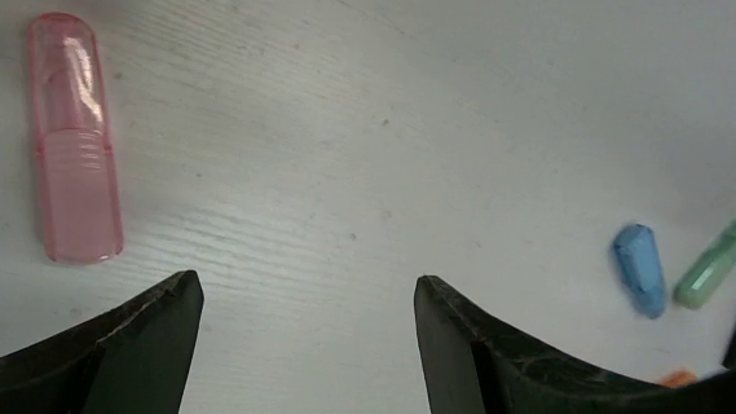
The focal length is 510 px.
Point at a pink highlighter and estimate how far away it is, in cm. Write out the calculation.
Position in the image: (82, 230)
Edges: (64, 14), (84, 263)
Span in pixels = sqrt((84 - 64)^2 + (263 - 14)^2) = 250 px
Actual span ≈ 8.5 cm
Distance = focal length * actual span / span in pixels = 510 * 8.5 / 250 = 17.3 cm
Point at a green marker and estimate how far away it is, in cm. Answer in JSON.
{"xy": [712, 268], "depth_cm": 37.8}
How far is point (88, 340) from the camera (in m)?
0.093
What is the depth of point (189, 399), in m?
0.233
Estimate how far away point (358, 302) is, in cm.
25.8
